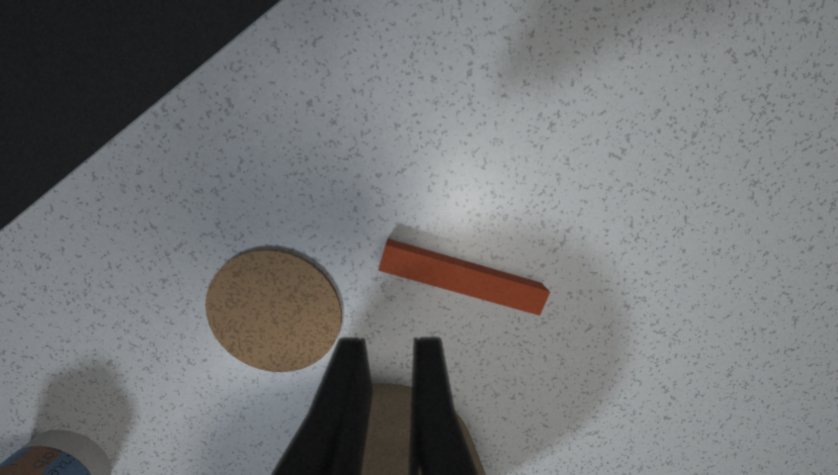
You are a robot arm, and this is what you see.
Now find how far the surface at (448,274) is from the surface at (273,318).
13 centimetres
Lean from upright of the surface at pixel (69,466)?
0°
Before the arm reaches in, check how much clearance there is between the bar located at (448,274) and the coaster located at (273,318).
4 centimetres
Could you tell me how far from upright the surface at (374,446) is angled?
8°
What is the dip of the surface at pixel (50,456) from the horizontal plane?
90°
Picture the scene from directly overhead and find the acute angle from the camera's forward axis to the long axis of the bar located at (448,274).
72°
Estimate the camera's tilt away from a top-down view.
15°
